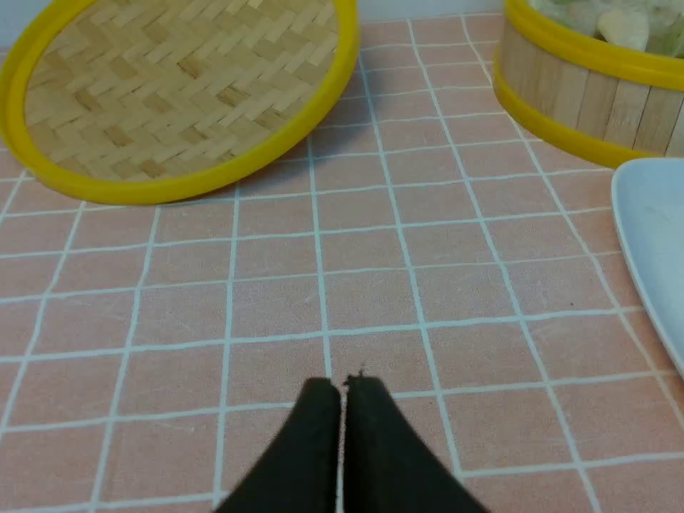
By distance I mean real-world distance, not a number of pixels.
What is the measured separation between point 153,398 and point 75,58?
0.848 feet

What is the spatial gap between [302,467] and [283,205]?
30.2 cm

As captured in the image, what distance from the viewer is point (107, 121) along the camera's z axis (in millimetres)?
403

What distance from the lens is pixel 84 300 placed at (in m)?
0.32

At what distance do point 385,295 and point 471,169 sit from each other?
0.12m

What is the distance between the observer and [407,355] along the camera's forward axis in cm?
29.3

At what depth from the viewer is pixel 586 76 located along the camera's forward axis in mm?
385

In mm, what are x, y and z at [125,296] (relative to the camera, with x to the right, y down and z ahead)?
(-109, 20, 324)

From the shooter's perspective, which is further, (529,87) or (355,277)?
(529,87)

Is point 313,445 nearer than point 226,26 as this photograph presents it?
Yes

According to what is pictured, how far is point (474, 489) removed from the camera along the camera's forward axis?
244 mm

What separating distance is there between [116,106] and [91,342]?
6.88 inches

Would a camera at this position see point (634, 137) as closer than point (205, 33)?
Yes

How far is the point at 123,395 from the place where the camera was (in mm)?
278

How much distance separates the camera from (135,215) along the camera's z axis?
0.37 meters

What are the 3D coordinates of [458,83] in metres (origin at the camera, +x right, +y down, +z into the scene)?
(0.087, -0.130, 0.488)

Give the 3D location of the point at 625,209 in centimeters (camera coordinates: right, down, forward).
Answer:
(14.9, -2.5, 34.4)

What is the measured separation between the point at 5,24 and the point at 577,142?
46.9cm

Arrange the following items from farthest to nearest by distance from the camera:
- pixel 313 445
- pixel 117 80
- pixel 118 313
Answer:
pixel 117 80 > pixel 118 313 > pixel 313 445

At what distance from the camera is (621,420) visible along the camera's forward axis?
0.872 ft

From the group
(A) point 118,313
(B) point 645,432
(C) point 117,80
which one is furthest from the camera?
(C) point 117,80

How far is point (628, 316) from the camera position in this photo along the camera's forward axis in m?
0.31

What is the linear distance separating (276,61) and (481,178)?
150 millimetres
